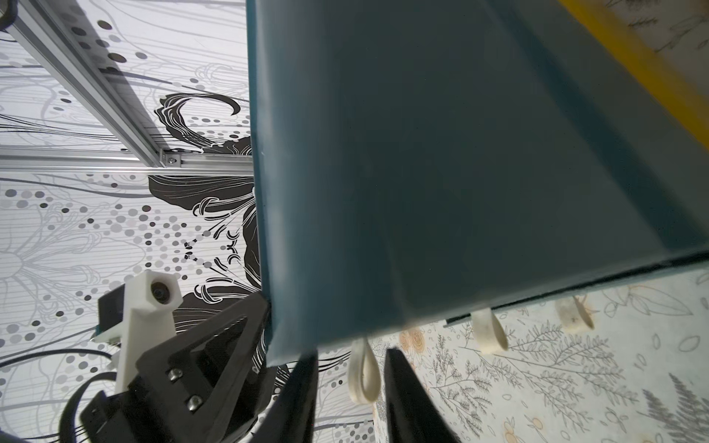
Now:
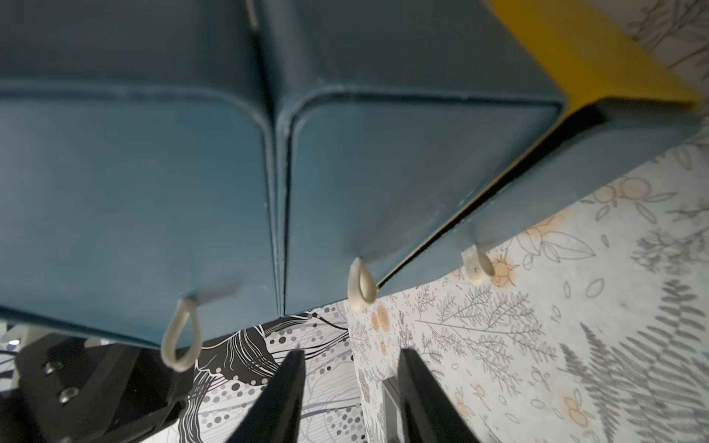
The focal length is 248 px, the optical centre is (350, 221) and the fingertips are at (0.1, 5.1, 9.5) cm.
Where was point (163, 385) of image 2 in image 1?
[251, 399]
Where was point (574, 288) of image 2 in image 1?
[665, 340]
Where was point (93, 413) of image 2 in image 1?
[218, 423]
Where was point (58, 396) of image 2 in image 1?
[186, 403]
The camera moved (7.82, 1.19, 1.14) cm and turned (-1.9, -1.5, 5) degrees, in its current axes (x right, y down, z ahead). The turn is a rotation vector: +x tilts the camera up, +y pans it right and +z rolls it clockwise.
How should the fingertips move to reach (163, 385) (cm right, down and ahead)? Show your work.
Match in image 1: (251, 399)
Lens distortion: small
Without the rotation = (251, 399) rotated by (1.9, 1.5, -5) degrees = (276, 393)
Shift in x = 276 − 163 = 113 px
Pixels from centre = 276 − 350 = -74 px
Depth = (focal length × move right − pixels from centre × move ahead) / shift = (248 × 7.82 − (-74) × 1.14) / 113 = (1939.36 − (-84.36)) / 113 = 2023.72 / 113 = 17.9 cm
Right of the camera ≈ -13.6 cm
Down from the camera ≈ 11.1 cm
Offset = (right, down, depth) − fingertips = (-13.6, 11.1, 17.9) − (0.1, 5.1, 9.5) = (-13.7, 6.0, 8.4) cm
Is that point where the fingertips would close? no
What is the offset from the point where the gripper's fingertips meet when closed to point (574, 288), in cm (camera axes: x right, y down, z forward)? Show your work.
Match in image 1: (665, 340)
Lens distortion: small
Without the rotation = (665, 340) rotated by (1.9, 1.5, -5) degrees = (687, 305)
Shift in x = 687 − 574 = 113 px
Pixels from centre = 687 − 350 = 337 px
Depth = (focal length × move right − pixels from centre × move ahead) / shift = (248 × 7.82 − 337 × 1.14) / 113 = (1939.36 − 384.18) / 113 = 1555.18 / 113 = 13.8 cm
Right of the camera ≈ 12.5 cm
Down from the camera ≈ 3.5 cm
Offset = (right, down, depth) − fingertips = (12.5, 3.5, 13.8) − (0.1, 5.1, 9.5) = (12.4, -1.6, 4.3) cm
Is that point where the fingertips would close? no
